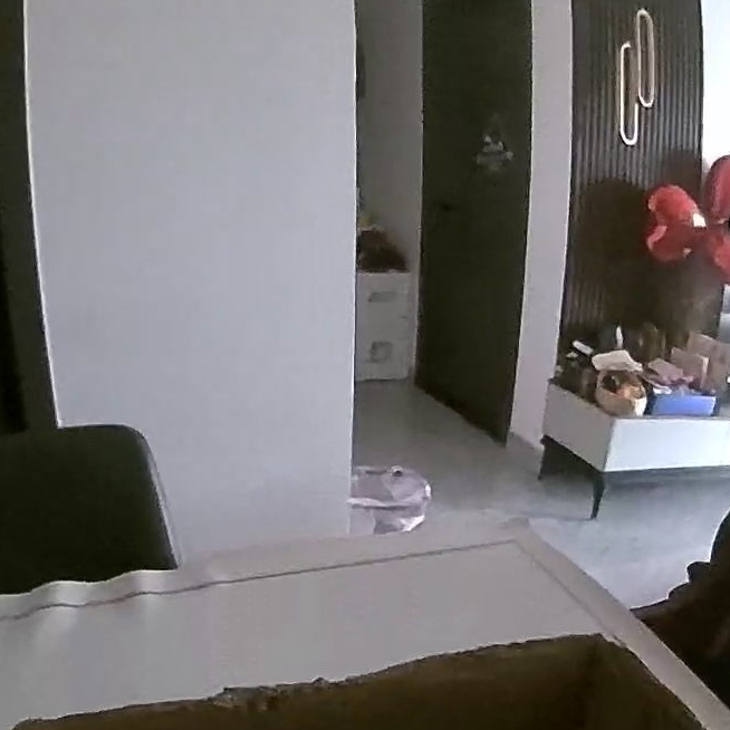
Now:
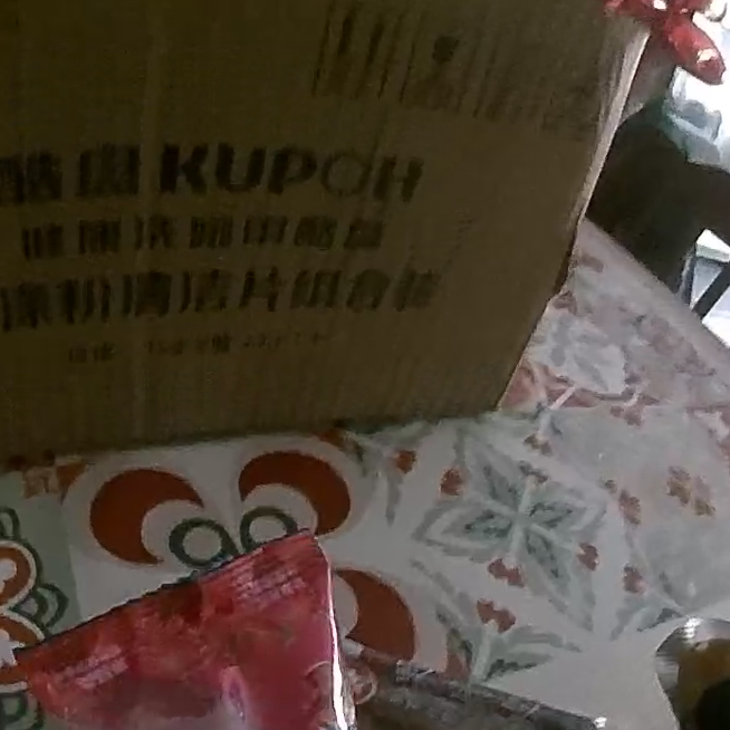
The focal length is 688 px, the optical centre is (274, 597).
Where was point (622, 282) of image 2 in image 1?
out of view
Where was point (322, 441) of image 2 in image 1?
out of view
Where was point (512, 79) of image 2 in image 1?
out of view
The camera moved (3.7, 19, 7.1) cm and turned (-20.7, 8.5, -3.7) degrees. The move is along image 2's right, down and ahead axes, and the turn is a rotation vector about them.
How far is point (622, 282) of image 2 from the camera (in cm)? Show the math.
Same point in image 1: out of view, so can't triangulate
Depth ≈ 34.3 cm
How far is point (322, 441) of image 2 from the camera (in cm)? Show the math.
Same point in image 1: out of view, so can't triangulate
Depth ≈ 21.4 cm
